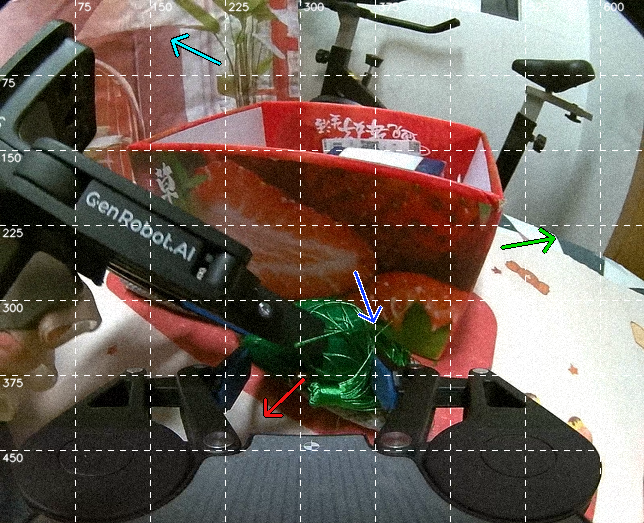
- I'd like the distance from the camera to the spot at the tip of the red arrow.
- 6.8 inches
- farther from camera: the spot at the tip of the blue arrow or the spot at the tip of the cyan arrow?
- the spot at the tip of the cyan arrow
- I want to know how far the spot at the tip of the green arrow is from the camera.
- 13.5 inches
